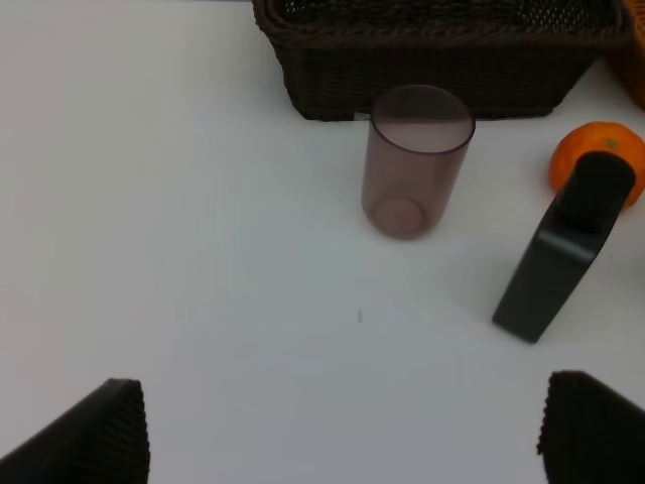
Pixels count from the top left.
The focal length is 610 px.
[request] Estimate depth: the cup at pixel x=415, y=162.
[reply] About 386 millimetres
[request] What's the z-distance of the bottle at pixel x=564, y=257 from the camera?
[reply] About 339 millimetres
[request] Less than 900 millimetres from the camera: is that where point x=306, y=172 is? Return a boolean.
[reply] True
[request] What's the distance to point x=156, y=465 from the camera position?
[reply] About 351 millimetres
[request] Distance of point x=246, y=331 from the lens?
[reply] About 406 millimetres
